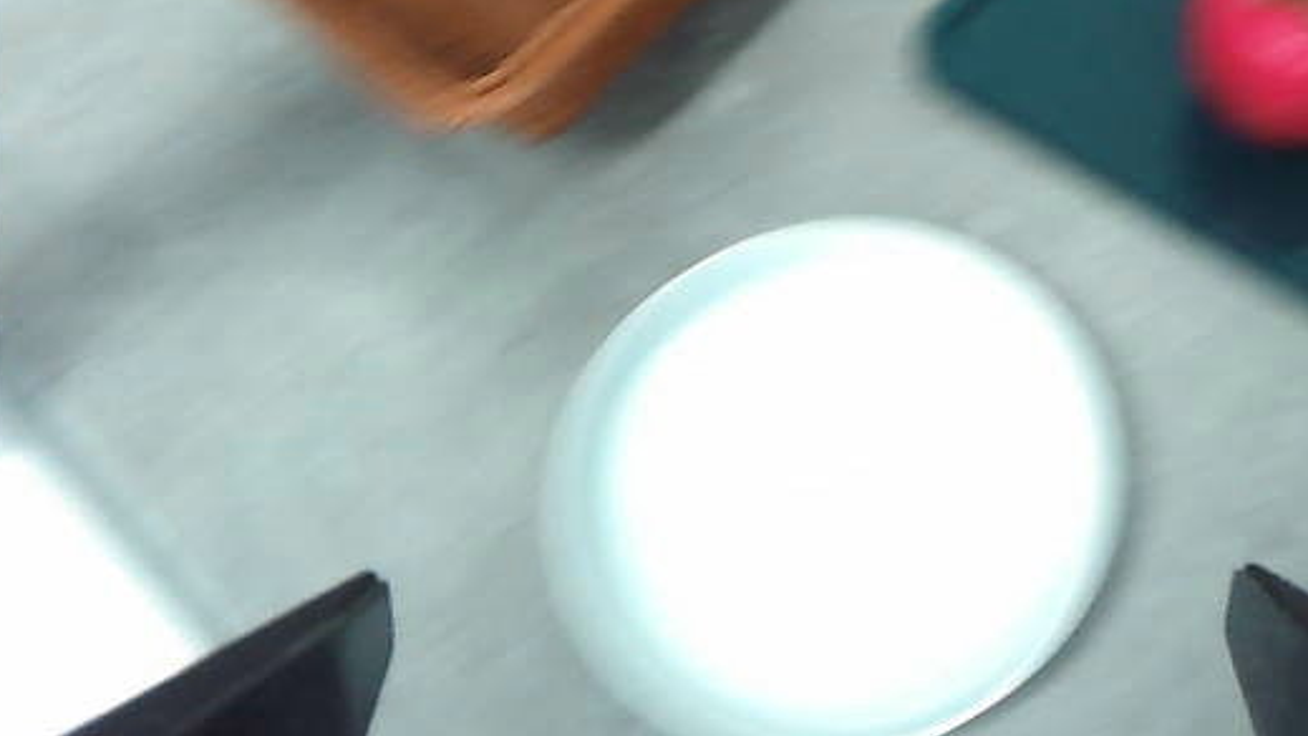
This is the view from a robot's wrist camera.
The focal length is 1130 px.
From the camera's view, to reach the white round plate @ (835,485), which way must the basket @ (490,1) travel horizontally? -> Right.
With the gripper fingers opening to 30 centimeters, is the white round plate @ (835,485) too wide to fit between them? Return a boolean. -> False
With respect to the white round plate @ (835,485), does the basket @ (490,1) appear down or up in the frame? -> Up.
